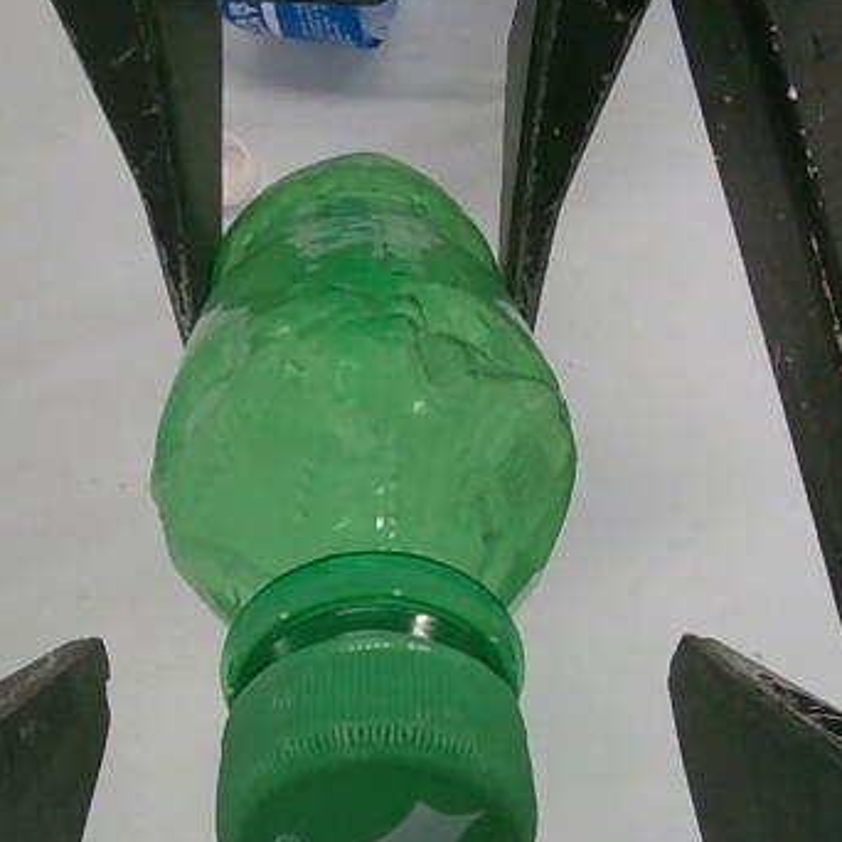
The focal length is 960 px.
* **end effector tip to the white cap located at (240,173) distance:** 36 centimeters.
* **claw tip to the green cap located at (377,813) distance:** 6 centimeters.
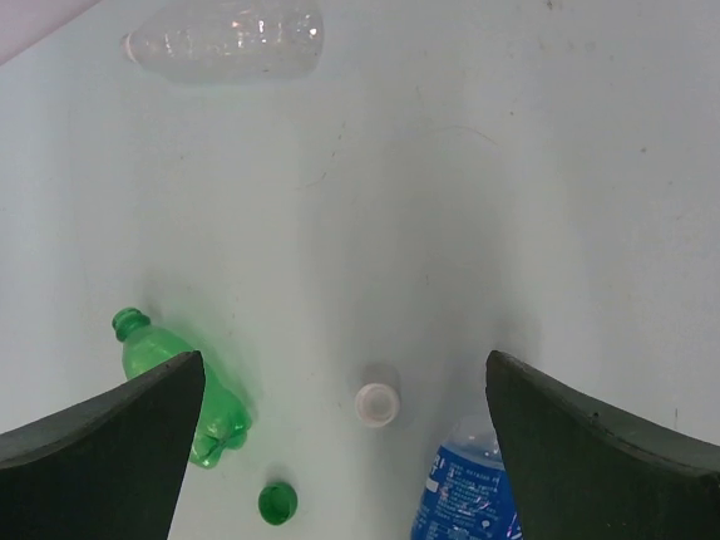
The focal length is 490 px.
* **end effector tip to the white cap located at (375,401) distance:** 22 centimeters.
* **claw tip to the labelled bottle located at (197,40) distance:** 42 centimeters.
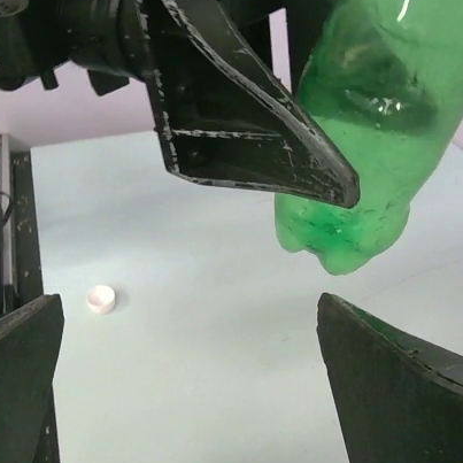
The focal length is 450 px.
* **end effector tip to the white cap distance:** 36 centimeters.
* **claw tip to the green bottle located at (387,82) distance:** 9 centimeters.
